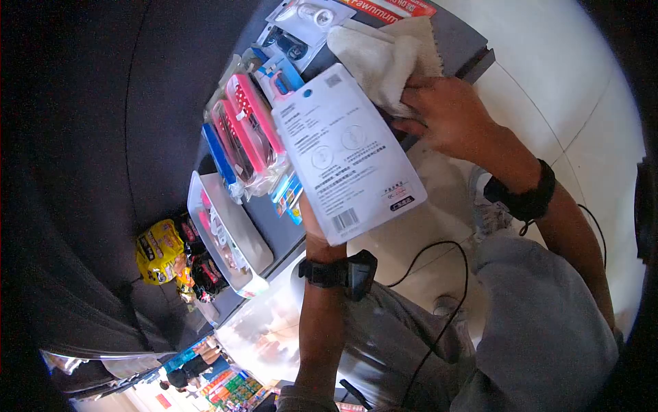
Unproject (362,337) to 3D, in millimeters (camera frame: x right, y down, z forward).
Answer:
(54, 212, 310)

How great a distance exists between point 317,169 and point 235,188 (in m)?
0.221

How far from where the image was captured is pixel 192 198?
0.531m

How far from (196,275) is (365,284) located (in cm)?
52.8

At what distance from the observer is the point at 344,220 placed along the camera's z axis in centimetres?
18.2

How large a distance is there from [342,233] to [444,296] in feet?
1.552

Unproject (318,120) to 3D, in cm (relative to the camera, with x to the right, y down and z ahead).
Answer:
(-1.1, -8.8, 19.2)

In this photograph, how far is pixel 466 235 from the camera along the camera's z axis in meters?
0.400

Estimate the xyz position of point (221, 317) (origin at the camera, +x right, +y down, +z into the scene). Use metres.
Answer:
(-0.757, 0.739, 1.198)

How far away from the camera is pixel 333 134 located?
0.186 metres

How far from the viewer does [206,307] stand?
43.55 inches

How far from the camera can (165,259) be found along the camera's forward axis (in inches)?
18.78

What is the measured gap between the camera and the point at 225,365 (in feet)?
9.872

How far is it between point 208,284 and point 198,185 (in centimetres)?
29.6

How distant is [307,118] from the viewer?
0.197 meters

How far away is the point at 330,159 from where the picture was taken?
18.7cm
